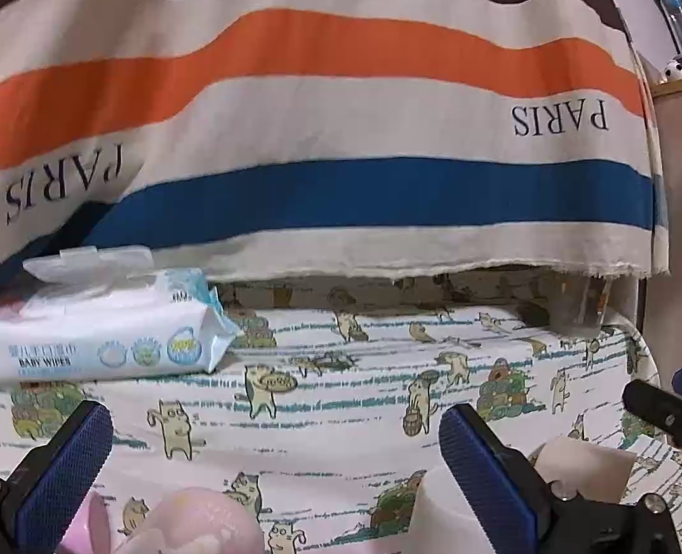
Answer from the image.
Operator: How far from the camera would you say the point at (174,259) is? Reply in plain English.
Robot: Somewhere near 32.1 centimeters.
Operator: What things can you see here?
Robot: Baby wipes, striped cloth, animal-print cloth, clear cup-like container, pink objects, white rounded object, beige object, gripper fingers
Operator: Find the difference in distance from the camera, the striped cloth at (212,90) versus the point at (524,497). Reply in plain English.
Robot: The striped cloth at (212,90) sits 21.0 centimeters further back.
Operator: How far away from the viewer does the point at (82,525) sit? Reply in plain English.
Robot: I'd estimate 18.0 centimeters.
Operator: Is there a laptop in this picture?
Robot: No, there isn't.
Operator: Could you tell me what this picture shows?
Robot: Two gripper fingers reach over a cloth printed with cartoon animals, with a pack of baby wipes on the left, a striped cloth hanging behind and a few pink, white and beige objects along the bottom.
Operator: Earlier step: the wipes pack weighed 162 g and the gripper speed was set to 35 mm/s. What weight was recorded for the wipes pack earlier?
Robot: 162 g
